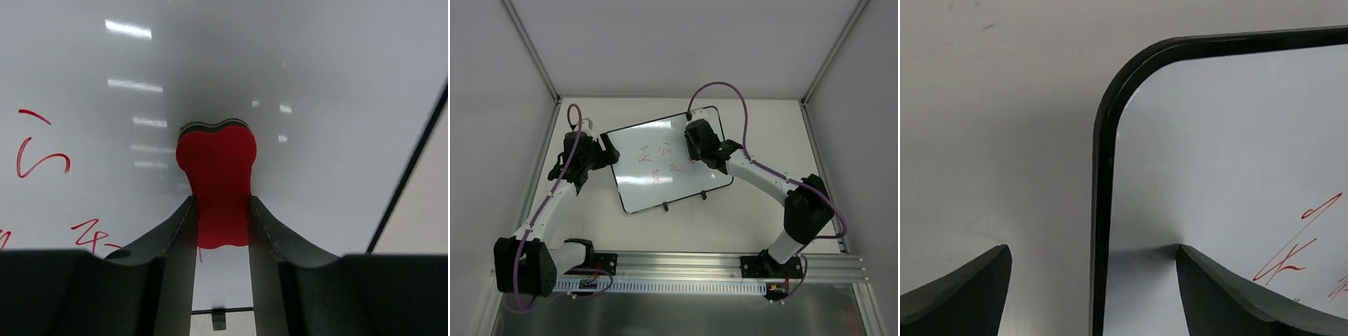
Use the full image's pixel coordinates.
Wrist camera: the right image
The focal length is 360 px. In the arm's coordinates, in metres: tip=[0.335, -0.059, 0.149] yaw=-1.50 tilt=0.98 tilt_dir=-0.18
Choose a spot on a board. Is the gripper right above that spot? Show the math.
Board: pixel (1241, 134)
Spot straight below the gripper: (1091, 253)
Offset right in the image ≈ 0.043 m
Offset up in the image ≈ 0.044 m
Image right, in the arm's axes = (cos(yaw), sin(yaw)) = (cos(-1.50), sin(-1.50)) = (0.071, -0.997)
Image up, in the arm's axes = (-sin(yaw), cos(yaw)) = (0.997, 0.071)
Move = offset right * image right + offset up * image up = 0.043 * (0.071, -0.997) + 0.044 * (0.997, 0.071) = (0.047, -0.040) m
New position = tip + move = (0.335, -0.059) + (0.047, -0.040) = (0.382, -0.099) m
Distance to move = sqrt(0.047^2 + (-0.040)^2) = 0.062 m
Lined up (within 0.02 m)? 0.062 >= 0.02, so no
